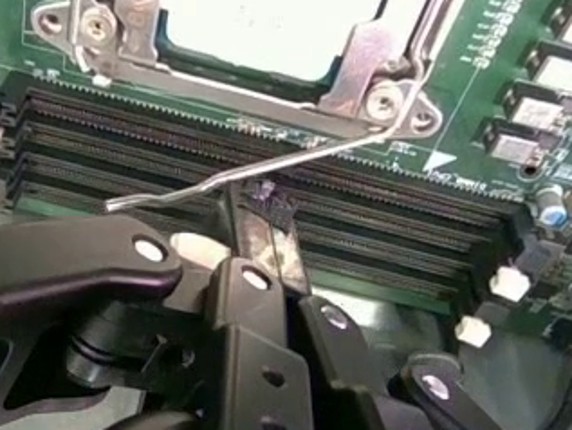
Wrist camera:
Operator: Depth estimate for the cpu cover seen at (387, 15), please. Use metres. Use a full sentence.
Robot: The camera is separated from the cpu cover seen at (387, 15) by 0.16 metres.
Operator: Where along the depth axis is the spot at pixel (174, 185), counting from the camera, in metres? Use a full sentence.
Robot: The distance between the lens and the spot at pixel (174, 185) is 0.20 metres.
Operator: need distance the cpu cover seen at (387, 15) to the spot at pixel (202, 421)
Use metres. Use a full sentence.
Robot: Measured point to point, the cpu cover seen at (387, 15) and the spot at pixel (202, 421) are 0.11 metres apart.
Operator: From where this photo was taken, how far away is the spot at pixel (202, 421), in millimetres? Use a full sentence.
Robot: From the lens, the spot at pixel (202, 421) is about 87 millimetres away.
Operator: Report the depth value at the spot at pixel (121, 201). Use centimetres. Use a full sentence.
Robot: In camera coordinates, the spot at pixel (121, 201) has a depth of 20 centimetres.
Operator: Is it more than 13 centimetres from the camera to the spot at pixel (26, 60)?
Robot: Yep.
